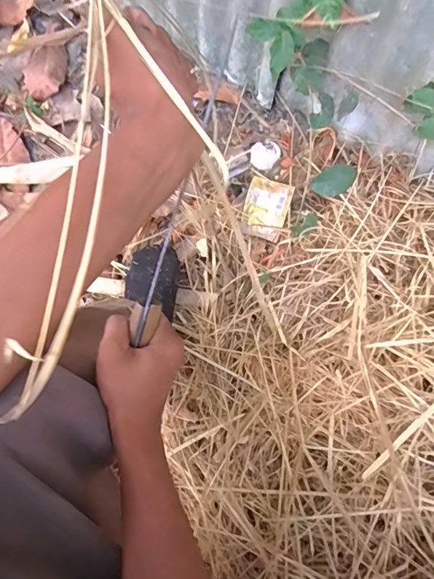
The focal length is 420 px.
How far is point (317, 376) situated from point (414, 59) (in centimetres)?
51.5

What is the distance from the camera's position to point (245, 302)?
2.438 ft

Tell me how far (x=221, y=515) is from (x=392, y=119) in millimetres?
709

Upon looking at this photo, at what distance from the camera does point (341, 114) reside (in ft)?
2.40

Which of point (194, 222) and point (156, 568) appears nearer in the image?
point (156, 568)

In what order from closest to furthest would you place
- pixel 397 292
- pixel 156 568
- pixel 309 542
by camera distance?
pixel 156 568 → pixel 309 542 → pixel 397 292

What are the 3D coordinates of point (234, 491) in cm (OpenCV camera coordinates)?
(2.4, 28.0, 58.6)

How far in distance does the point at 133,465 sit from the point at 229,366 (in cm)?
35.5

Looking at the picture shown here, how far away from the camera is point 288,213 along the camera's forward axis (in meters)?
0.79

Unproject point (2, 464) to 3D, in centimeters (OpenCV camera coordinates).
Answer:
(-15.5, 12.7, 30.5)

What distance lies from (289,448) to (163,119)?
1.670 feet

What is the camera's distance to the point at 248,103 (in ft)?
2.86

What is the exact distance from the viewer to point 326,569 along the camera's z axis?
0.54 meters

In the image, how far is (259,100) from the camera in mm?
857

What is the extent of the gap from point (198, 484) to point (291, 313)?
1.068 feet

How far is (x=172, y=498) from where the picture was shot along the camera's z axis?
34.0 centimetres

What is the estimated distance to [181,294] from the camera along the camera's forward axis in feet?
2.46

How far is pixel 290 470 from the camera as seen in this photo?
58.8cm

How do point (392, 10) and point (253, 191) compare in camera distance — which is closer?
point (392, 10)

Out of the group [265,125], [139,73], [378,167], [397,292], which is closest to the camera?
[139,73]

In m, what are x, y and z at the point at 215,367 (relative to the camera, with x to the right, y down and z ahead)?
(-0.002, 0.125, 0.679)

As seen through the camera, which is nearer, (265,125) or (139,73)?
(139,73)

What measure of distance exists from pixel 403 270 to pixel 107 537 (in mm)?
569
